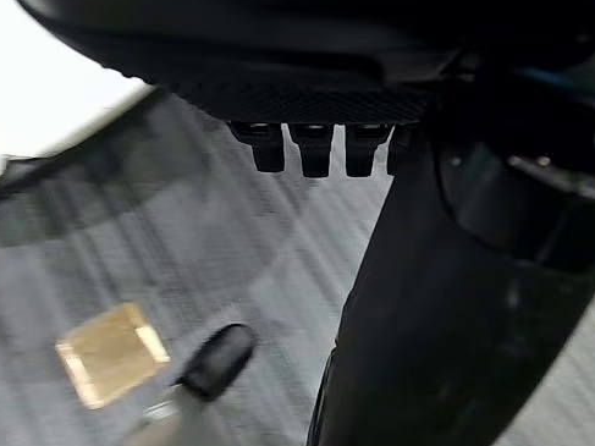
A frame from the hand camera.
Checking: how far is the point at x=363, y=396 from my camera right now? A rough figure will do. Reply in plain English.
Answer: The point at x=363, y=396 sits 8 cm from the camera.
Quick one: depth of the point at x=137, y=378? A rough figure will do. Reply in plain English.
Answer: The estimated depth of the point at x=137, y=378 from the camera is 61 cm.
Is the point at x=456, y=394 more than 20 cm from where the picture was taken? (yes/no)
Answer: no
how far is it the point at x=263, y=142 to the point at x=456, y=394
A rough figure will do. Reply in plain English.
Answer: From the point at x=263, y=142 to the point at x=456, y=394 it is 12 cm.
